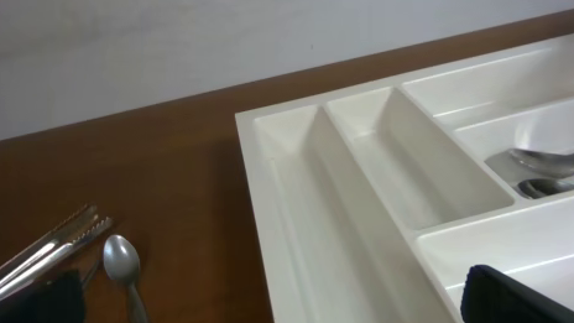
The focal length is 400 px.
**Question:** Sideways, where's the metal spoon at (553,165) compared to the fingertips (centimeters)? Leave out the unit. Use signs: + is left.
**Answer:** -24.1

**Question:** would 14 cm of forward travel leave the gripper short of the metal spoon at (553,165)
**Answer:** yes

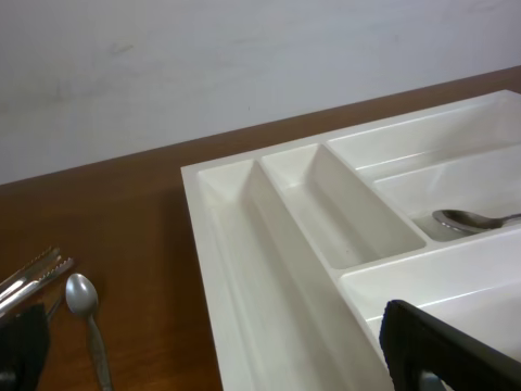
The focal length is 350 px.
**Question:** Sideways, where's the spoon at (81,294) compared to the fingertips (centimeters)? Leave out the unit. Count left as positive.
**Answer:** +12.3

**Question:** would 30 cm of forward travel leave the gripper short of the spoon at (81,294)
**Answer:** no

